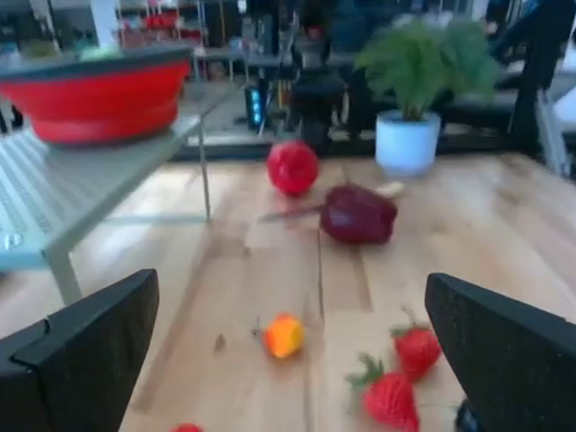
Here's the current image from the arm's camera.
Please report the distance between the lens and the spot at 471,286. No need to be exact. -> around 97 mm
How far away from the viewer does the spot at 30,213 sit? No need to be exact. -> around 231 mm
How far off is the spot at 480,221 from whoever took this picture? No need to be exact. -> around 513 mm
The spot at 225,400 or the spot at 267,23: which one is farther away from the camera? -> the spot at 267,23
Which one's nearer, the spot at 466,193 or the spot at 382,246? -> the spot at 382,246
Please estimate how far the spot at 480,221 lies from the spot at 471,286. No need to be exact. -> around 462 mm
